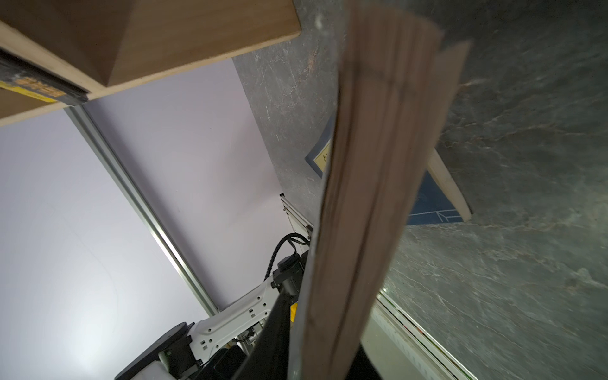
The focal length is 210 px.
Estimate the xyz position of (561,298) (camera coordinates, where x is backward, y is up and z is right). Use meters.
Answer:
(-0.132, -0.067, 0.157)

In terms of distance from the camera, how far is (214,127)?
0.633 meters

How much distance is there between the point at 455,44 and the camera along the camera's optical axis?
0.124 m

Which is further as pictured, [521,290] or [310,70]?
[310,70]

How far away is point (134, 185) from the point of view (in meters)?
0.577

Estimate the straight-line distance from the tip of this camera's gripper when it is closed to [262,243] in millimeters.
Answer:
742

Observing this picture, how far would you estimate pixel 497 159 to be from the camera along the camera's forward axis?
0.130 metres

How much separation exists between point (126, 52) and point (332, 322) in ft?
0.836

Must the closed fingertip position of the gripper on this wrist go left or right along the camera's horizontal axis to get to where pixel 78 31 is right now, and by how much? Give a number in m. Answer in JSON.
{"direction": "left", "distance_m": 0.184}

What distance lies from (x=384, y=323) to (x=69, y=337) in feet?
2.854

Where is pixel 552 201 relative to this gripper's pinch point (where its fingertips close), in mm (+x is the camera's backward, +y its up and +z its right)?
(-21, 41, 134)

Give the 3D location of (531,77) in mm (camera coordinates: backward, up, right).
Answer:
(-102, 48, 108)

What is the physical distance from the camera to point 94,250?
1.926 ft

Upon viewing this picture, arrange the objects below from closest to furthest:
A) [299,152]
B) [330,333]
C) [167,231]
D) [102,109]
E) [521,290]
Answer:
[330,333]
[521,290]
[299,152]
[102,109]
[167,231]

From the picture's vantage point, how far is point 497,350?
0.195m

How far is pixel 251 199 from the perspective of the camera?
737 millimetres

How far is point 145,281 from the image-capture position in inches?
25.89

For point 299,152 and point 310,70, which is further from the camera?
point 299,152

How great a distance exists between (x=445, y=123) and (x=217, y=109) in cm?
62.0

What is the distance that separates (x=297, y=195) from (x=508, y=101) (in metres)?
0.489

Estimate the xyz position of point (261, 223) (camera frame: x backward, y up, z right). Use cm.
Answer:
(-77.7, -13.8, -16.7)

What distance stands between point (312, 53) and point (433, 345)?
0.396 m

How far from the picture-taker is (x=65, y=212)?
21.38 inches

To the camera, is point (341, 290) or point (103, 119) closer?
point (341, 290)

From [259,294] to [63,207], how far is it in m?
0.550

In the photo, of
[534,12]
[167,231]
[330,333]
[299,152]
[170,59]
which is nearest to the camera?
[330,333]

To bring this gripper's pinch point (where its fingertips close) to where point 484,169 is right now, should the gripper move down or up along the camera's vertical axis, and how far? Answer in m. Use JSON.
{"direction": "up", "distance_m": 0.059}
